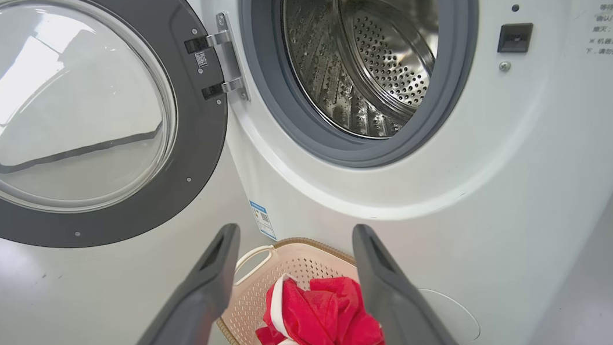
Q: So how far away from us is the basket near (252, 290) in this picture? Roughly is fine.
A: 0.54 m.
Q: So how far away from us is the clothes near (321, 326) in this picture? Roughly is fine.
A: 0.40 m.
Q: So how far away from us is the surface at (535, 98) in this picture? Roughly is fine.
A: 0.26 m.
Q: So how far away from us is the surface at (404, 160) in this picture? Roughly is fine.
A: 0.39 m.
